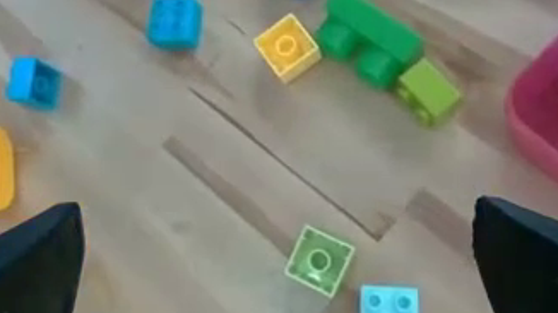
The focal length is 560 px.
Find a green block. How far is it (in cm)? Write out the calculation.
Pixel: (322, 253)
Edge pixels: (295, 248), (344, 273)
Size in the image = √((344 − 295)² + (273 − 248)²) = 55 px
Actual size ≈ 3.2 cm
Depth = focal length × actual size ÷ size in the image = 560 × 3.2 ÷ 55 = 32.6 cm
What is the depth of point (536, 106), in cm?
33.0
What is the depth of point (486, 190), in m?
0.33
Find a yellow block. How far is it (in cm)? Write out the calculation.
Pixel: (288, 48)
Edge pixels: (272, 27), (305, 71)
Size in the image = √((305 − 272)² + (71 − 27)²) = 55 px
Actual size ≈ 3.7 cm
Depth = focal length × actual size ÷ size in the image = 560 × 3.7 ÷ 55 = 37.7 cm
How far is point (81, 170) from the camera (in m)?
0.41
